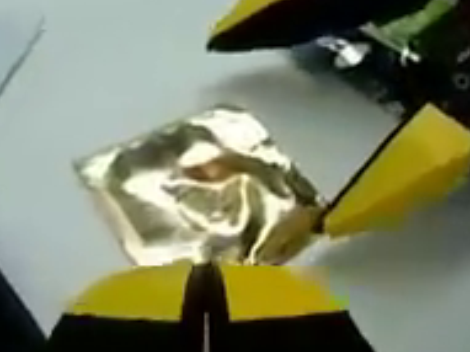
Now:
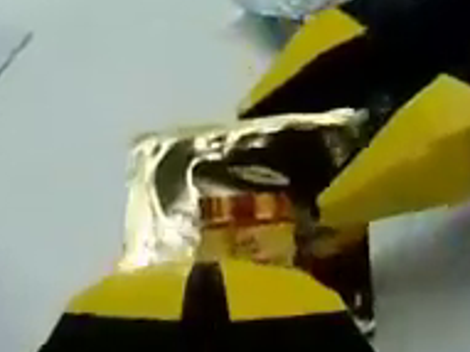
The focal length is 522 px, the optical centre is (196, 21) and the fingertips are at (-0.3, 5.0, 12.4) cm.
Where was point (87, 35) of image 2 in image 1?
[97, 24]
